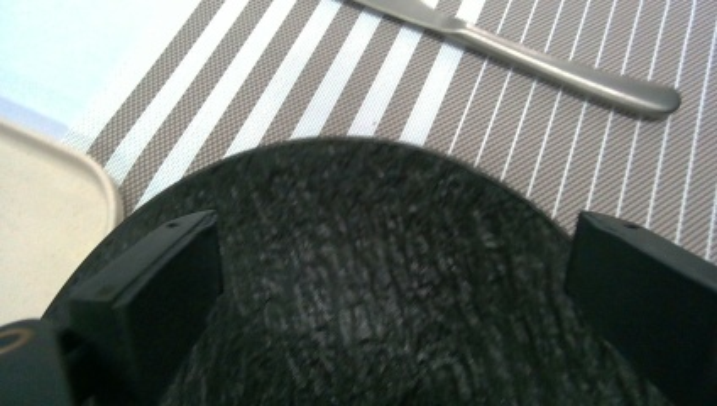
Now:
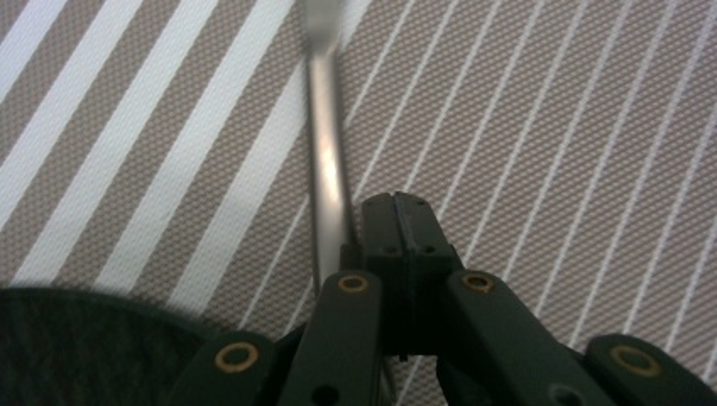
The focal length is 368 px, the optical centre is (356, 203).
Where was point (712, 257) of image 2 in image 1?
out of view
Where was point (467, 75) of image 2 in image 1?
[552, 39]
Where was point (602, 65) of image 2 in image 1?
[634, 32]
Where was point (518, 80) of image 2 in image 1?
[584, 41]
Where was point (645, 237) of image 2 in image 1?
[685, 126]
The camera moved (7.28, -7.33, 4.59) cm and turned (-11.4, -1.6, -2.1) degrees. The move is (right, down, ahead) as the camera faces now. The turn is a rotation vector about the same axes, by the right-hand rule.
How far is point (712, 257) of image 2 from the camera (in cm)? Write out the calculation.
In image 1: out of view, so can't triangulate
Estimated depth: about 11.0 cm
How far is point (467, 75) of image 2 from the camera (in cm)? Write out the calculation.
In image 1: (552, 39)
Lens distortion: small
Corrected for the turn = (552, 39) rotated by (11.4, 1.6, 2.1) degrees = (598, -54)
Shift in x = 598 - 467 = 131 px
Pixels from centre = 598 - 356 = 242 px
Depth = (focal length * move right - pixels from centre * move ahead) / shift = (368 * 7.28 - 242 * 4.59) / 131 = (2679.04 - 1110.78) / 131 = 1568.26 / 131 = 12.0 cm
